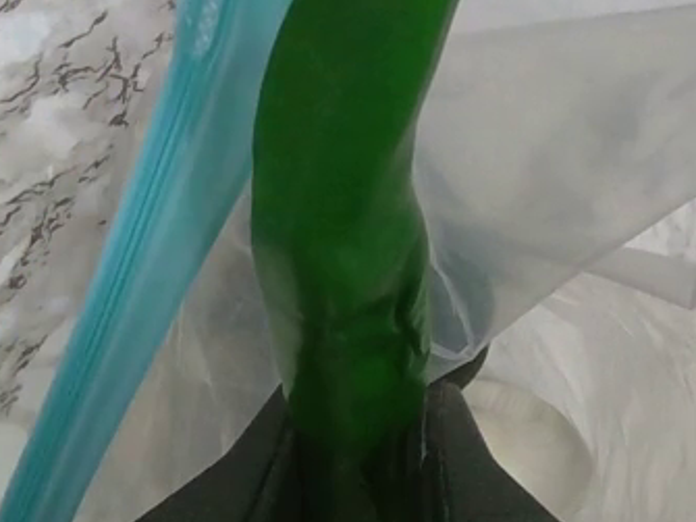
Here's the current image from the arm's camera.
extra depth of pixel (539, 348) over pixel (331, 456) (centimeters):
21
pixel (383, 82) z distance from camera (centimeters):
7
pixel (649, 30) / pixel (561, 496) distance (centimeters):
18
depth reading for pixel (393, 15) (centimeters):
7
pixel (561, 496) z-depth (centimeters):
32
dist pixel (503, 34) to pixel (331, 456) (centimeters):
24
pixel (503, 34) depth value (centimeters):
32
